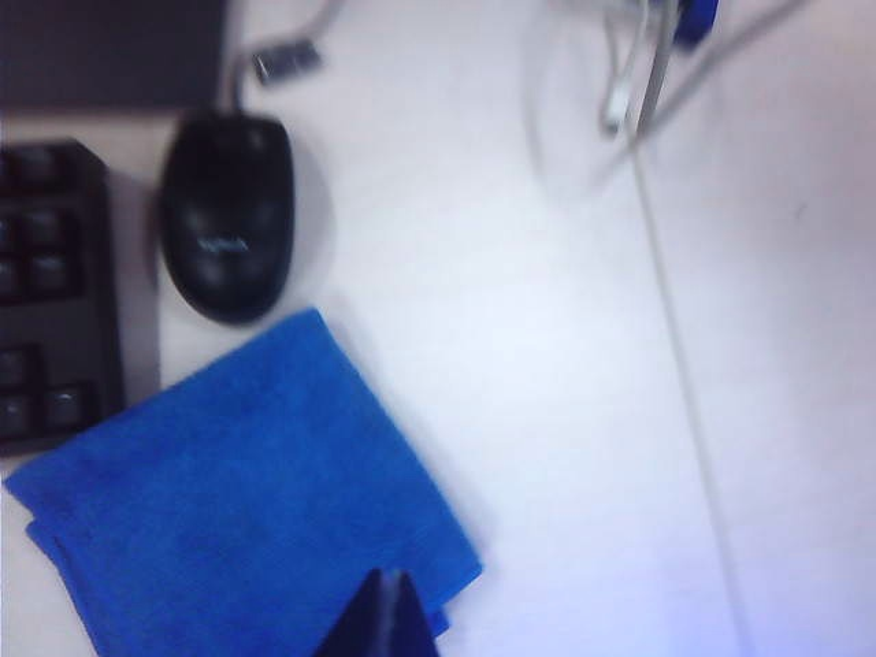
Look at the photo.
(1) How far away from the fingertips is the black mouse at (229, 214)? Report lengths in cm. Digits only.
Solution: 22.9
(2) Would a move to the left bring the gripper in line with the black keyboard at (54, 293)? Yes or no?
Solution: yes
(3) How far must the end effector move forward until its tips are level with the rag at (240, 500)? Report lengths in cm. Digits only.
Solution: 13.8
(4) Which way is the rag at (240, 500) from the fingertips, left or right, and how far? Report lengths in cm.
Solution: 8.4 to the left
(5) How far in the gripper's pointing direction does the black keyboard at (54, 293) lie beyond the fingertips? Report lengths in cm. Digits only.
Solution: 17.3
